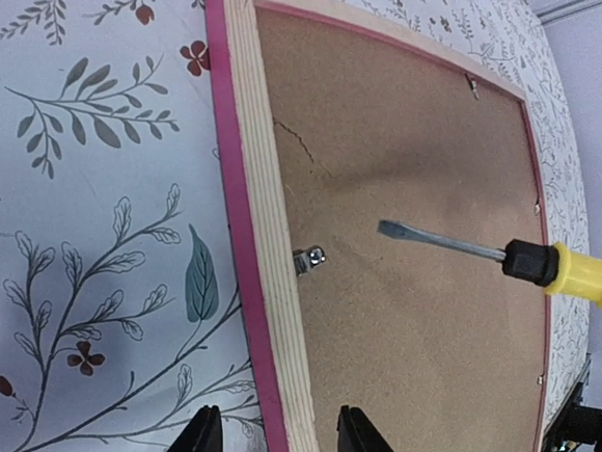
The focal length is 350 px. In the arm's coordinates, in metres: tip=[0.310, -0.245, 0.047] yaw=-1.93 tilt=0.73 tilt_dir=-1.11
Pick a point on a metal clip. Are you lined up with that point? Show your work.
Metal clip: pixel (308, 259)
Where the gripper would land if lowered vertically: (223, 383)
Error right in the image ≈ 0.031 m
Error up in the image ≈ 0.049 m
Image right, in the arm's axes = (cos(yaw), sin(yaw)) = (cos(-1.93), sin(-1.93)) = (-0.352, -0.936)
Image up, in the arm's axes = (-sin(yaw), cos(yaw)) = (0.936, -0.352)
Move = error right × image right + error up × image up = 0.031 × (-0.352, -0.936) + 0.049 × (0.936, -0.352) = (0.035, -0.046) m
Target = tip + move = (0.310, -0.245) + (0.035, -0.046) = (0.345, -0.291) m
Distance to move = √(0.035² + (-0.046)²) = 0.058 m
Lined up (within 0.02 m)? 0.058 ≥ 0.02, so no
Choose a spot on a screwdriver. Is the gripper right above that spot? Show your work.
Screwdriver: pixel (563, 270)
Where the gripper would land if lowered vertically: (223, 383)
Error right in the image ≈ 0.079 m
Error up in the image ≈ 0.043 m
Image right, in the arm's axes = (cos(yaw), sin(yaw)) = (cos(-1.93), sin(-1.93)) = (-0.352, -0.936)
Image up, in the arm's axes = (-sin(yaw), cos(yaw)) = (0.936, -0.352)
Move = error right × image right + error up × image up = 0.079 × (-0.352, -0.936) + 0.043 × (0.936, -0.352) = (0.012, -0.089) m
Target = tip + move = (0.310, -0.245) + (0.012, -0.089) = (0.322, -0.334) m
Distance to move = √(0.012² + (-0.089)²) = 0.090 m
Lined up (within 0.02 m)? 0.090 ≥ 0.02, so no
